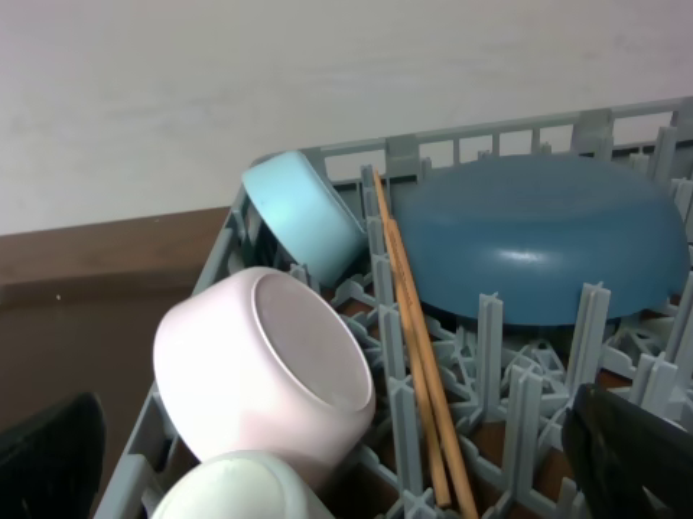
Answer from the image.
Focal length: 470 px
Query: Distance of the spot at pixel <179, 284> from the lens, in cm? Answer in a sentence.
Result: The spot at pixel <179, 284> is at a depth of 46.6 cm.
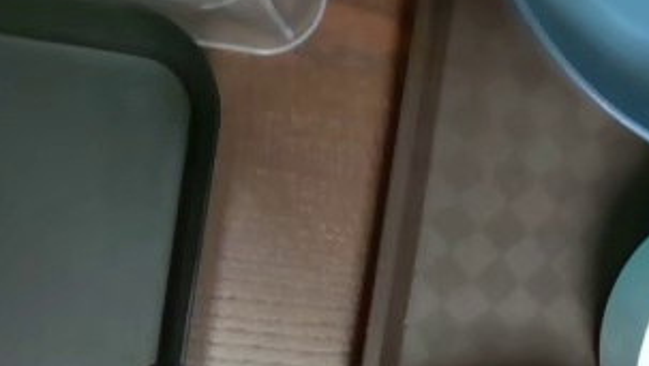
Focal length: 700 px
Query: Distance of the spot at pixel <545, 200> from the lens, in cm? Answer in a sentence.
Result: The spot at pixel <545, 200> is at a depth of 22.7 cm.
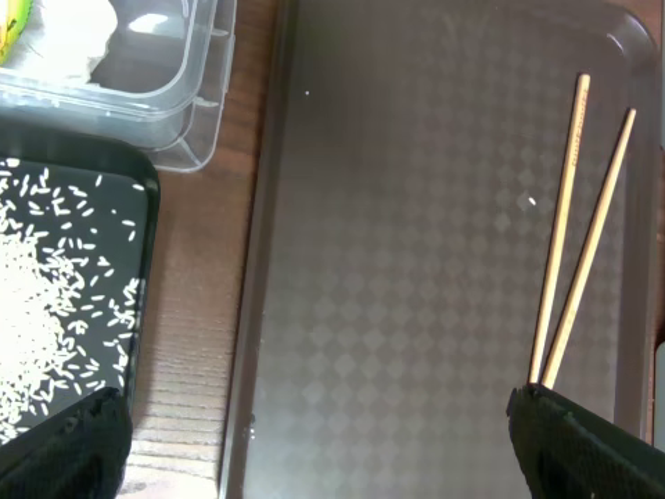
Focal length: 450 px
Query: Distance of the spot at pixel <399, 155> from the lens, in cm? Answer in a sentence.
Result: The spot at pixel <399, 155> is at a depth of 30.5 cm.
